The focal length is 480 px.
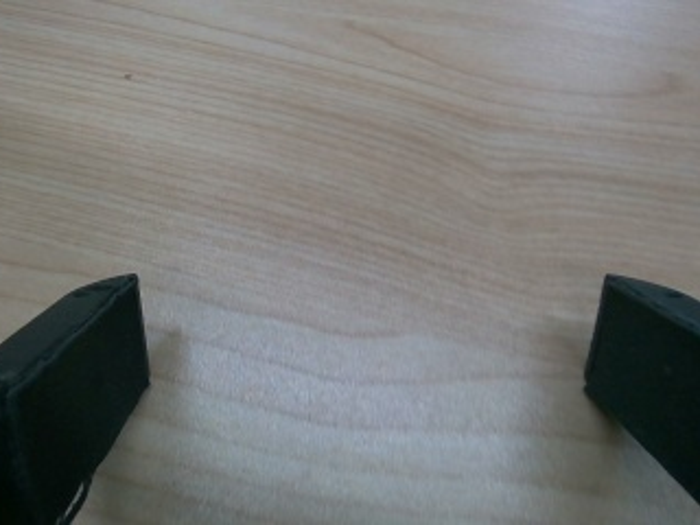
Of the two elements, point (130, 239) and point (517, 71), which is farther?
point (517, 71)

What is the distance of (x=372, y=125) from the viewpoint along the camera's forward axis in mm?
129

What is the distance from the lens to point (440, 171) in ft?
0.404

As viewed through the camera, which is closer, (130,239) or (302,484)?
(302,484)

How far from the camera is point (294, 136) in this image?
0.414ft

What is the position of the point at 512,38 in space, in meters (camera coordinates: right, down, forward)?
(0.050, -0.069, 0.148)

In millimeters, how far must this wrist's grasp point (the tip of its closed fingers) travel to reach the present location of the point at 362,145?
41

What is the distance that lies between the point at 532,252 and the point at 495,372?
31 millimetres

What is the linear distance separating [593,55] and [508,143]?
47 millimetres

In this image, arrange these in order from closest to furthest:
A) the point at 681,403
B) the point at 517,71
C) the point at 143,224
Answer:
the point at 681,403
the point at 143,224
the point at 517,71

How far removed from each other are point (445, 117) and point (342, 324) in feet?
0.219

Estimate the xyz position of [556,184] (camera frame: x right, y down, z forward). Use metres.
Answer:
(0.052, -0.020, 0.123)

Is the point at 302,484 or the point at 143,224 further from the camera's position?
the point at 143,224

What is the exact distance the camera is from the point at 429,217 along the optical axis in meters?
0.117

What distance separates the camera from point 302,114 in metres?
0.130

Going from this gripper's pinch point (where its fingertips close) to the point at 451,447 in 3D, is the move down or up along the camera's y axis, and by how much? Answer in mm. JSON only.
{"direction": "down", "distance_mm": 27}

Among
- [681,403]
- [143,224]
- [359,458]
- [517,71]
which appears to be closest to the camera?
[681,403]

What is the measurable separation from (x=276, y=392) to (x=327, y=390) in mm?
10

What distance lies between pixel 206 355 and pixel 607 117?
0.123 meters

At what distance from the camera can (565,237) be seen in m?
0.116

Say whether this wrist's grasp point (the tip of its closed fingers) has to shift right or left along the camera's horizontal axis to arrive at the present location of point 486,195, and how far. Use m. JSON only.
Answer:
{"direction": "right", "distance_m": 0.031}

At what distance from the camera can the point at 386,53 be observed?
142mm

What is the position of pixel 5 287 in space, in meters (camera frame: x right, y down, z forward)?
(-0.078, 0.006, 0.103)

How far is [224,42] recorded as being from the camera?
0.142m

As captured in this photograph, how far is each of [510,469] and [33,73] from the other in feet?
0.528

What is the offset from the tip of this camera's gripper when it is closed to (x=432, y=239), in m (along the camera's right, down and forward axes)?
(0.017, -0.014, 0.001)

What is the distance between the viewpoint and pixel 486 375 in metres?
0.100
